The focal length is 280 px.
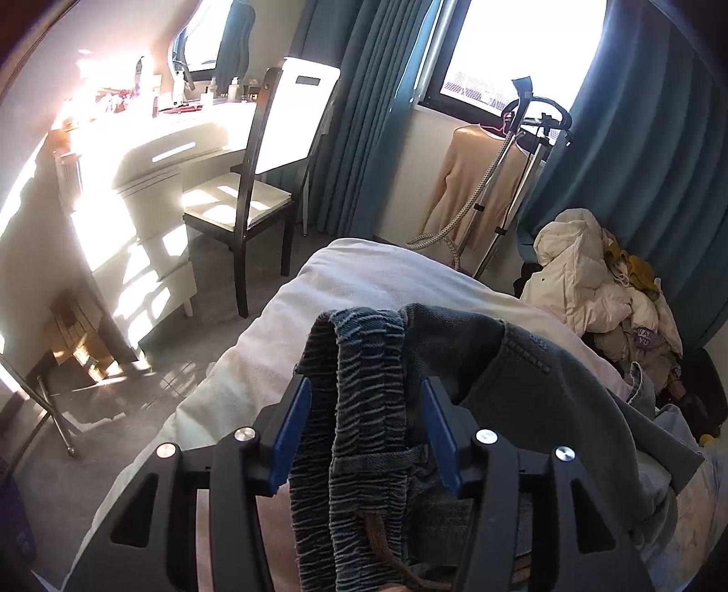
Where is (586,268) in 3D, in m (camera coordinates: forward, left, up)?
(0.681, -0.730, 0.136)

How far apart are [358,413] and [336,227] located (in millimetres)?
1445

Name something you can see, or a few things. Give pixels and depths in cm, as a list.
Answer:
- white dresser (149, 172): 47.4 cm
- elastic waistband (360, 409): 14.3 cm
- white bed (364, 283): 31.4 cm
- garment steamer (520, 108): 66.4 cm

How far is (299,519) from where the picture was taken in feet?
0.420

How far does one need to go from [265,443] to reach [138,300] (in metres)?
0.846

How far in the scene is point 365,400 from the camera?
0.145 m

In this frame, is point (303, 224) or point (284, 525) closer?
point (284, 525)

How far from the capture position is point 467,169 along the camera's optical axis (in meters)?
0.994

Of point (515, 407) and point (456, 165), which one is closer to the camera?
point (515, 407)

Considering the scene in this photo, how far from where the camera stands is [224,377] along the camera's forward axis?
0.228 m

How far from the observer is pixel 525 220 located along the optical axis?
103.3 centimetres

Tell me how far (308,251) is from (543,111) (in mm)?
1256

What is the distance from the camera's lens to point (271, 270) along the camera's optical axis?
126.4 centimetres

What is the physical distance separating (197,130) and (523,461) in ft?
2.856

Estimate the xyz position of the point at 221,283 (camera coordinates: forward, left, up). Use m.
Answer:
(1.130, 0.633, 0.122)

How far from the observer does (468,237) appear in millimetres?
1161

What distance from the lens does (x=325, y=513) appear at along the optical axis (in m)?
0.130

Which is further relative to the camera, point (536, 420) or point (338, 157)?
point (338, 157)
